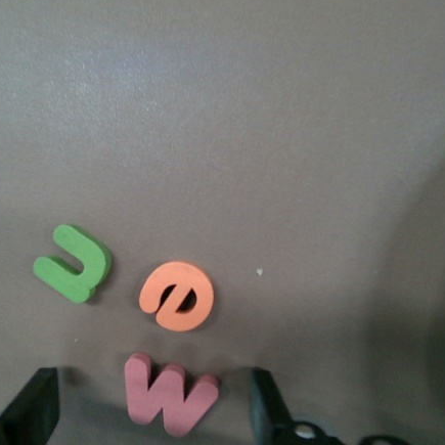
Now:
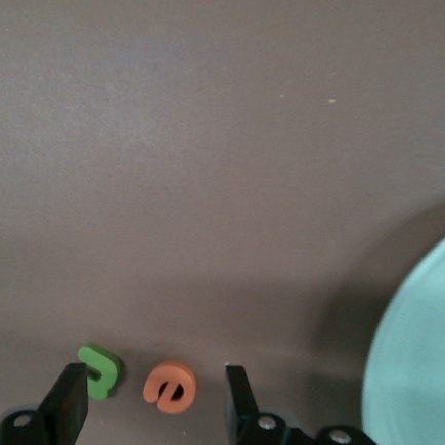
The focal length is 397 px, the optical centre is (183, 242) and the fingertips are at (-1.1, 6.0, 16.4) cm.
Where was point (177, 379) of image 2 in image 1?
[189, 282]
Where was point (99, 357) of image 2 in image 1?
[83, 241]
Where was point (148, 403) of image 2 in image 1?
[145, 314]
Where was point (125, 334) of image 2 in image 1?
[117, 221]
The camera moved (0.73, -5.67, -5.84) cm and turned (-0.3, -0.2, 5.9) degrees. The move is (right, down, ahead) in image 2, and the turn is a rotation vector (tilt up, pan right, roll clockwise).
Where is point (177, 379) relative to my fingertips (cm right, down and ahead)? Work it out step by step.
Same point in image 1: (189, 282)
Lens distortion: small
Without the rotation = (189, 282) rotated by (0.3, 0.2, -5.9) degrees = (194, 279)
Parallax in y = 279 - 379 = -100 px
Pixels from centre = 279 - 242 = 37 px
Depth = (focal length * move down - pixels from centre * move ahead) / parallax = (397 * (-5.67) - 37 * (-5.84)) / (-100) = (-2250.99 - (-216.08)) / (-100) = -2034.91 / (-100) = 20.3 cm
Right of the camera = (x - centre x) * depth / focal length = (177 - 183) * 20.3 / 397 = -0.3 cm
Down from the camera = (y - centre y) * depth / focal length = (379 - 242) * 20.3 / 397 = 7.0 cm
Offset = (right, down, depth) - fingertips = (-0.3, 7.0, 20.3) - (-1.1, 6.0, 16.4) = (0.8, 1.0, 3.9) cm
Between the fingers? no
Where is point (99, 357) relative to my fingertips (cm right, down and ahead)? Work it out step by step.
Same point in image 1: (83, 241)
Lens distortion: small
Without the rotation = (83, 241) rotated by (0.3, 0.2, -5.9) degrees = (85, 249)
Parallax in y = 249 - 357 = -108 px
Pixels from centre = 249 - 242 = 7 px
Depth = (focal length * move down - pixels from centre * move ahead) / parallax = (397 * (-5.67) - 7 * (-5.84)) / (-108) = (-2250.99 - (-40.88)) / (-108) = -2210.11 / (-108) = 20.5 cm
Right of the camera = (x - centre x) * depth / focal length = (99 - 183) * 20.5 / 397 = -4.3 cm
Down from the camera = (y - centre y) * depth / focal length = (357 - 242) * 20.5 / 397 = 5.9 cm
Offset = (right, down, depth) - fingertips = (-4.3, 5.9, 20.5) - (-1.1, 6.0, 16.4) = (-3.2, -0.1, 4.1) cm
Between the fingers? no
